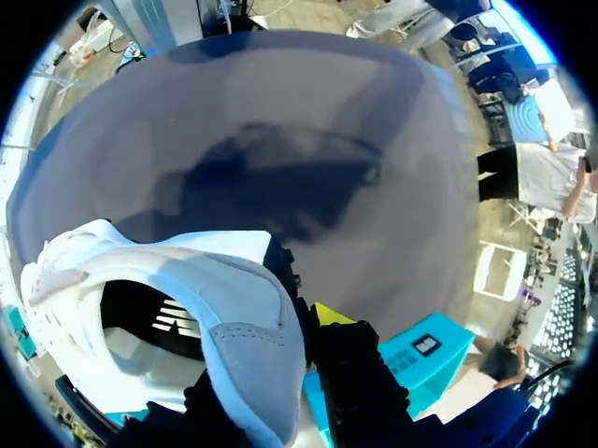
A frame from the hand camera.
**Estimate how far from the lens the spot at column 320, row 74 is. I need it in cm.**
It's about 24.5 cm away.

**Estimate how far from the lens the spot at column 208, row 195 is. I need it in cm.**
It's about 23.7 cm away.

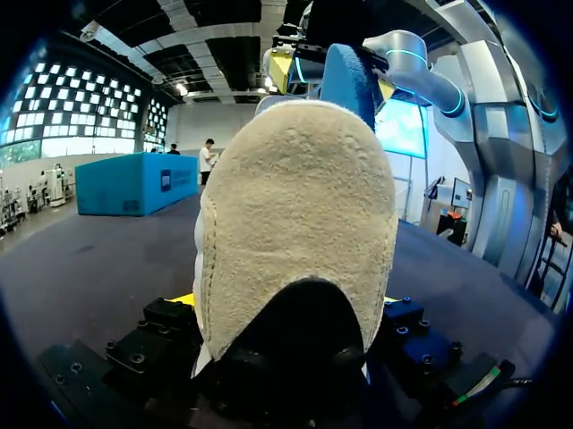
**Estimate how far from the lens the shoe @ column 295, row 232 is. I need it in cm.**
It's about 5.2 cm away.

**Estimate how far from the lens the spot at column 153, row 102 is. I need it in cm.**
It's about 449.2 cm away.

